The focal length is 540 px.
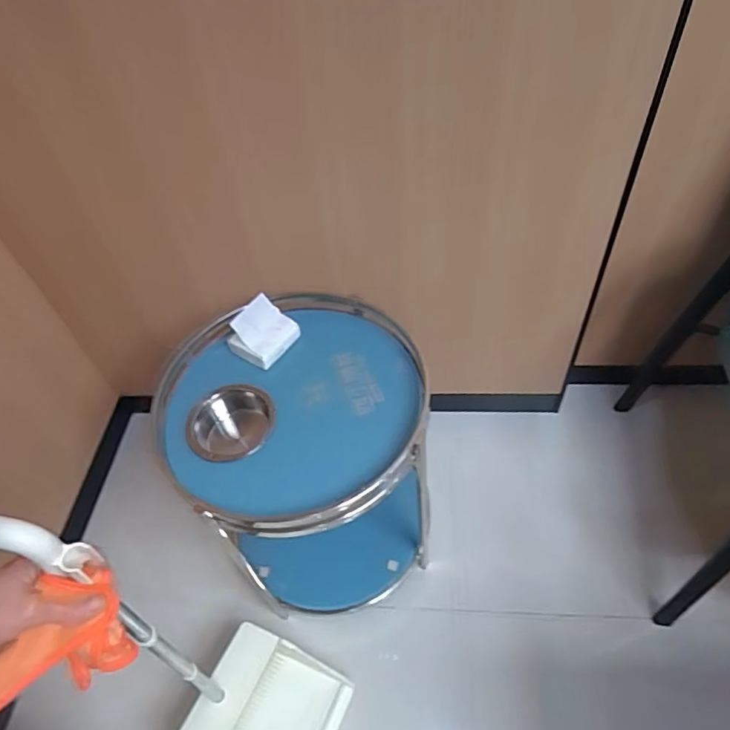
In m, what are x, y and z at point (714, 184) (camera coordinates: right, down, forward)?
(0.711, -0.367, 1.085)

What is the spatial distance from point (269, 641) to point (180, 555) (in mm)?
390

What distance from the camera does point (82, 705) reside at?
1.067m

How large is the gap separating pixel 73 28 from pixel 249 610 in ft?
3.775

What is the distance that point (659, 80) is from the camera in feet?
2.692

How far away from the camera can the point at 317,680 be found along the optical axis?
3.389 ft

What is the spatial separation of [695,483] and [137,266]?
139.7 centimetres

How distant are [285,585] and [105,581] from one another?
2.420 feet

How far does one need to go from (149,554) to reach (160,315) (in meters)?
0.576

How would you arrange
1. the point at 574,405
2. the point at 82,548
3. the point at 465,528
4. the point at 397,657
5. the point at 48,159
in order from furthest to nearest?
the point at 574,405
the point at 465,528
the point at 397,657
the point at 48,159
the point at 82,548

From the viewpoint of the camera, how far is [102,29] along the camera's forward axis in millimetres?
833

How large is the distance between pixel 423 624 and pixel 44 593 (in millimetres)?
907

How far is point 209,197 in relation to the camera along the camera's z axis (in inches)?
43.80

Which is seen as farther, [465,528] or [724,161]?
[465,528]

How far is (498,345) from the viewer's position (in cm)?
124.4

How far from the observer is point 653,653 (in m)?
1.082

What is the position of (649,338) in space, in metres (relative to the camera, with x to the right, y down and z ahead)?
(0.712, -0.067, 1.341)

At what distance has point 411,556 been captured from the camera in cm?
117.8

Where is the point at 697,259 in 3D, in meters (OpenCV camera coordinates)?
(0.750, -0.238, 1.206)

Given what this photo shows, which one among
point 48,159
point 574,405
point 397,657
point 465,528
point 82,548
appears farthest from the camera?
point 574,405

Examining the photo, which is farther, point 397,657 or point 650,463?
point 650,463

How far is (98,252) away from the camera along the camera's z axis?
1.196 m

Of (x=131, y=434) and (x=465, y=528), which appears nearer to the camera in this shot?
(x=465, y=528)
